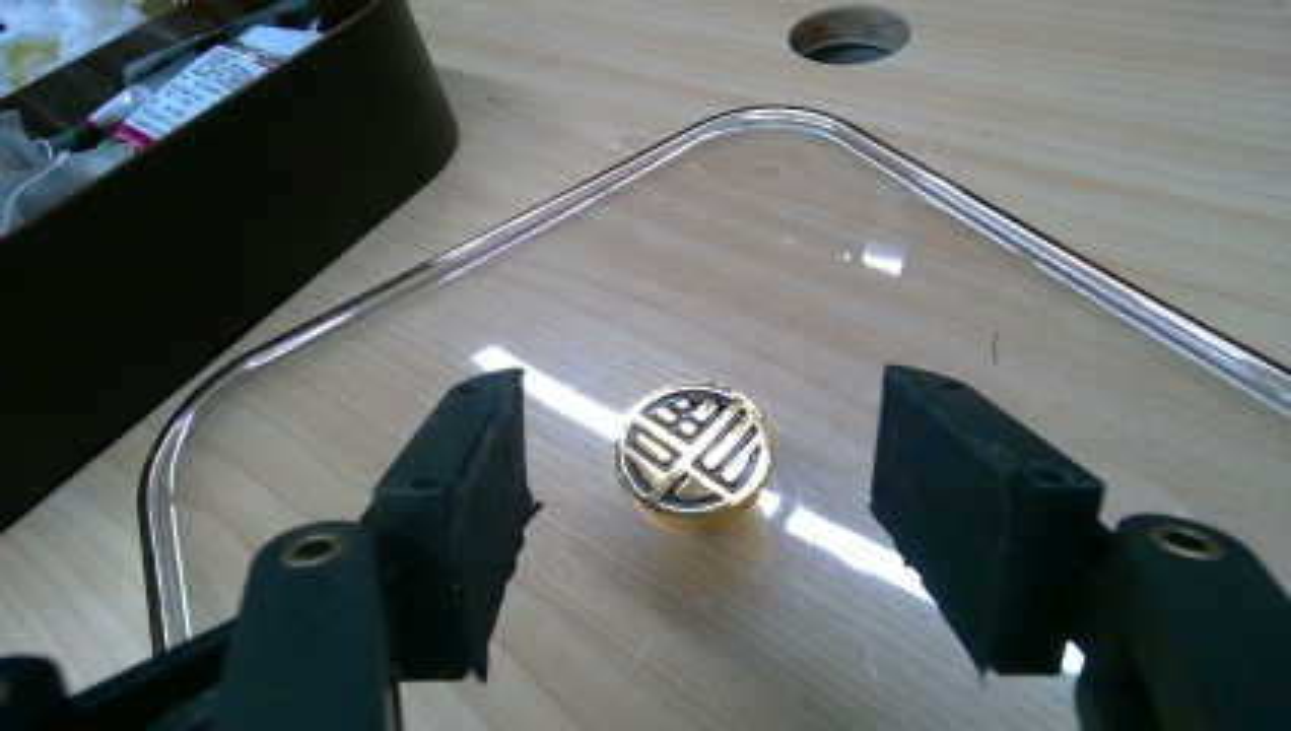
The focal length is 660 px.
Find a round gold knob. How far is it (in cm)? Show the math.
Position in the image: (692, 449)
Edges: (616, 456), (768, 456)
Apparent span = 768 - 616 = 152 px
True span: about 3.1 cm
Depth = focal length * true span / apparent span = 660 * 3.1 / 152 = 13.5 cm
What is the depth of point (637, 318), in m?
0.202
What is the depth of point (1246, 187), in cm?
19.7
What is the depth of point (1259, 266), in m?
0.179
